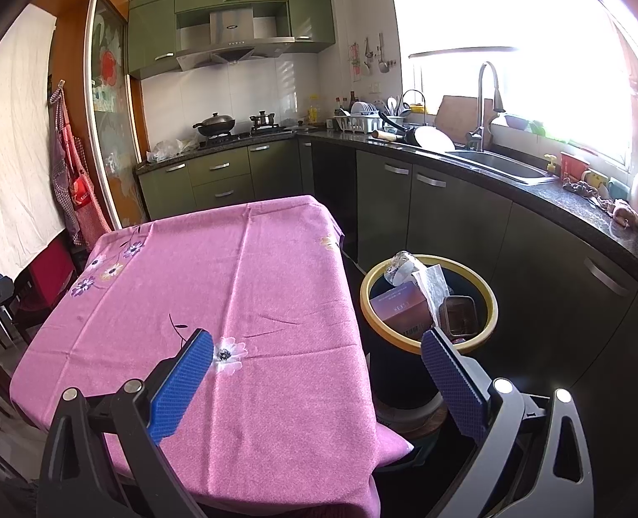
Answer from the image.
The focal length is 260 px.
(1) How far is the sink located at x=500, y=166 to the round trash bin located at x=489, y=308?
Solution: Roughly 79.2 centimeters in a straight line.
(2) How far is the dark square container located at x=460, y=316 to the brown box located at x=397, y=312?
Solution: Roughly 11.5 centimeters in a straight line.
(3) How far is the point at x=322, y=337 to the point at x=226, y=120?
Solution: Roughly 204.5 centimeters in a straight line.
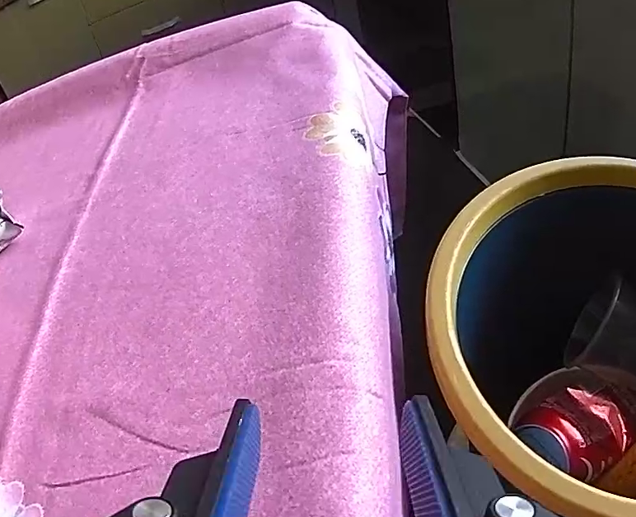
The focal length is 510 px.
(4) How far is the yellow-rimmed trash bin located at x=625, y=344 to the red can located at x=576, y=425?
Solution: Roughly 7.0 centimeters in a straight line.
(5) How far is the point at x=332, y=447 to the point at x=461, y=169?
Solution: Roughly 123.2 centimeters in a straight line.
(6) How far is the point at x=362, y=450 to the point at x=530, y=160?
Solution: Roughly 92.2 centimeters in a straight line.
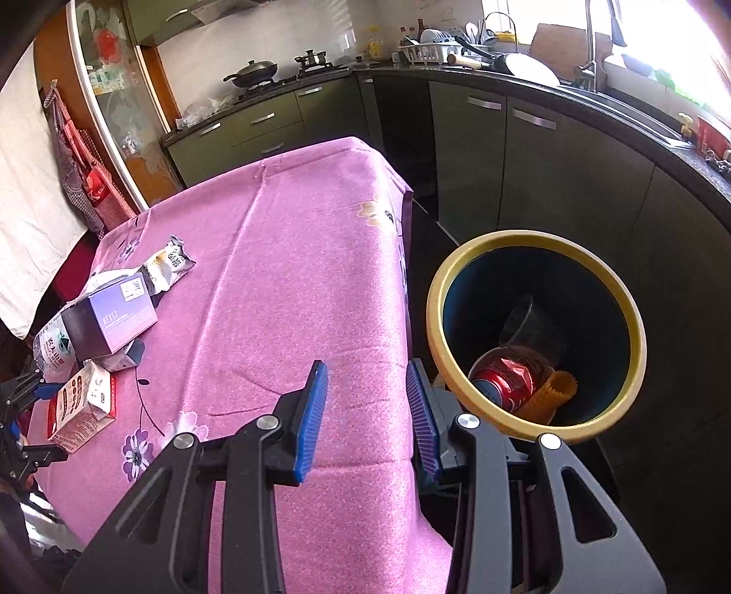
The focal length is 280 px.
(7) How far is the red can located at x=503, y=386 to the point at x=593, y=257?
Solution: Roughly 18.2 centimeters in a straight line.
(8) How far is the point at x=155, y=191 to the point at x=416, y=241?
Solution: Roughly 141.1 centimeters in a straight line.
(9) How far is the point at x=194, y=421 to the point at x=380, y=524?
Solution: Roughly 13.9 centimeters in a straight line.
